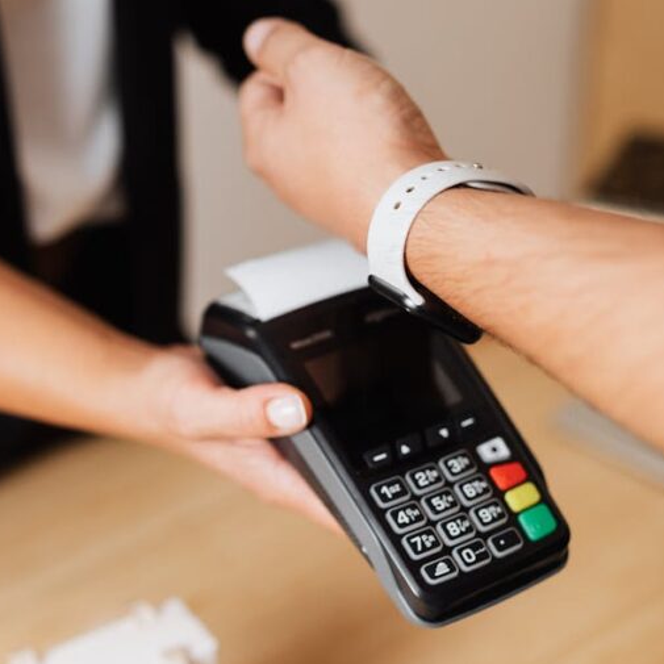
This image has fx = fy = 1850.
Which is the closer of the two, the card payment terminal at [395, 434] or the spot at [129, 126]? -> the card payment terminal at [395, 434]
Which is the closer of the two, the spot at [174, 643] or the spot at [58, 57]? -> the spot at [174, 643]
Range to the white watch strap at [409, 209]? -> around 78cm
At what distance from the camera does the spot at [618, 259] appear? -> around 73cm
